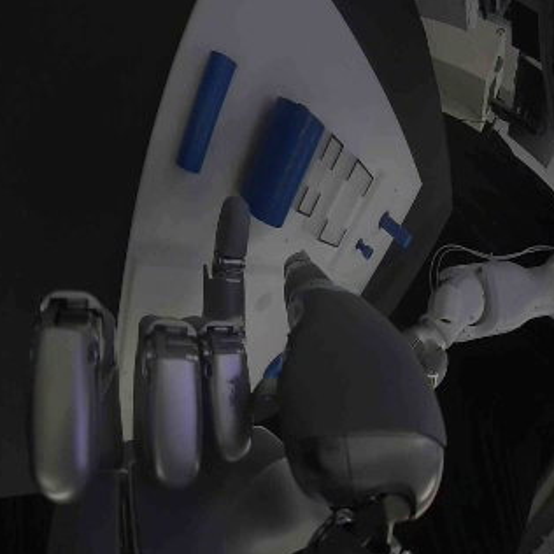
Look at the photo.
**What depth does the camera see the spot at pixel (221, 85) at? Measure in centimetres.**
I'd say 9.8 cm.

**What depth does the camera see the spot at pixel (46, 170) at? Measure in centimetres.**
I'd say 7.5 cm.

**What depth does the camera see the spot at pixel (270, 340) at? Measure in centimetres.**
I'd say 28.1 cm.

